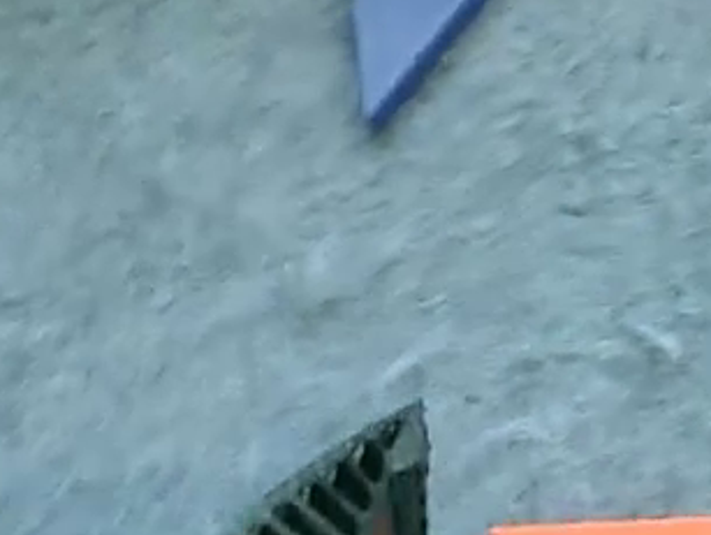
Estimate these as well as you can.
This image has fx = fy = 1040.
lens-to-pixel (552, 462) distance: 22.3 centimetres
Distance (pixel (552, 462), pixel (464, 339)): 3.5 centimetres
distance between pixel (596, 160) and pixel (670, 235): 2.6 centimetres
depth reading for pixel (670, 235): 23.5 centimetres
